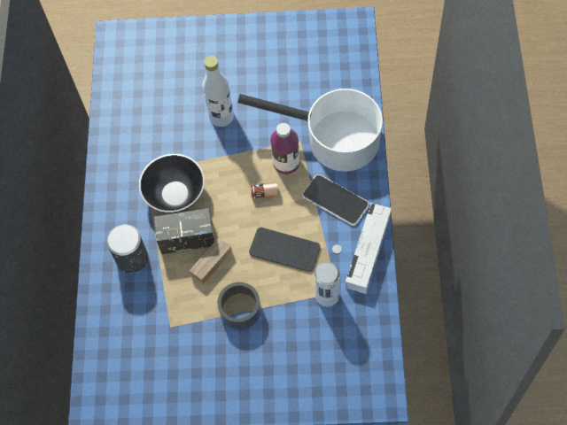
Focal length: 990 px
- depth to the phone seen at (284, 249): 2.24 m
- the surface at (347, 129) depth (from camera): 2.37 m
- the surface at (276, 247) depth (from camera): 2.24 m
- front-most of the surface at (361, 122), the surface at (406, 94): The surface at (361, 122)
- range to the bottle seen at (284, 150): 2.23 m
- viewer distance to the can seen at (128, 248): 2.14 m
